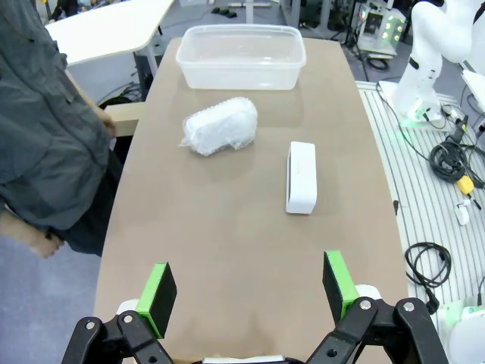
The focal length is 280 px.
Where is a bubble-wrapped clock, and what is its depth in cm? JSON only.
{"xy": [220, 125], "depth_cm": 54.8}
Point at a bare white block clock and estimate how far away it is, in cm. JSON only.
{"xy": [301, 177], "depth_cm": 48.8}
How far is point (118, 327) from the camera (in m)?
0.091
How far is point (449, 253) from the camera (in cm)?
58.9
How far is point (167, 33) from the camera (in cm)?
254.9
